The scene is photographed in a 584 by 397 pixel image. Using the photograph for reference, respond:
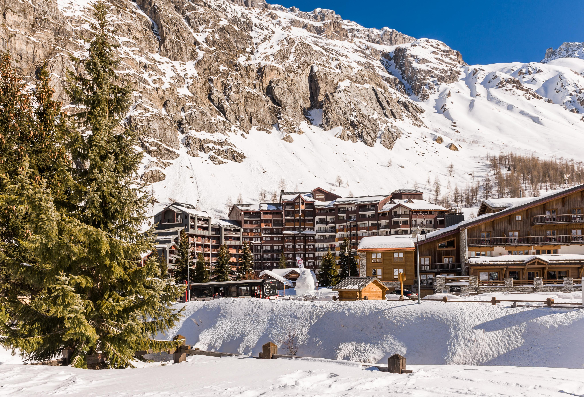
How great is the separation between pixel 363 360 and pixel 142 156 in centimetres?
1710

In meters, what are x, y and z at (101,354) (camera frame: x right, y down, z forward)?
(-6.41, 5.27, 14.59)

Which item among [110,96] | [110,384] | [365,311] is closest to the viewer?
[110,384]

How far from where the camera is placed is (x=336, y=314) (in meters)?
28.5

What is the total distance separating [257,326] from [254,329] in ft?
0.91

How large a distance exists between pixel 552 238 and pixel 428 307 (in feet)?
92.3

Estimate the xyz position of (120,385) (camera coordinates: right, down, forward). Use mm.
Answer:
(-4307, 4707, 10867)

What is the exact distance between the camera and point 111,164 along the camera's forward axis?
15.4 meters

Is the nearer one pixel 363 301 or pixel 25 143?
pixel 25 143

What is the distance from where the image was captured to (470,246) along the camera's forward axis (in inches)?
1871

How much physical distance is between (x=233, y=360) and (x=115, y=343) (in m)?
4.03

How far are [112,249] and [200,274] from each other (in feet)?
176

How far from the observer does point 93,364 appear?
14.5 meters

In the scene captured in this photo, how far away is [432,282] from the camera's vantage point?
47.8 meters

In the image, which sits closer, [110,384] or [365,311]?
[110,384]

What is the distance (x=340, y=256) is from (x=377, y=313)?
50628 millimetres

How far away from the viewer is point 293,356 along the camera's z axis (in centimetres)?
1638

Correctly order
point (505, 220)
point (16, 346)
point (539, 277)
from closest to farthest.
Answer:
1. point (16, 346)
2. point (539, 277)
3. point (505, 220)

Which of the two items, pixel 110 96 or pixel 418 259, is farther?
pixel 418 259

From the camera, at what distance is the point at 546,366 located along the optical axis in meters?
20.9

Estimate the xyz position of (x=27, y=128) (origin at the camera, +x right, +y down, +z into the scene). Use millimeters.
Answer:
(-11008, -2931, 18016)

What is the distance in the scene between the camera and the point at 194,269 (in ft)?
225

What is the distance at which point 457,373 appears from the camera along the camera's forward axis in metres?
12.3
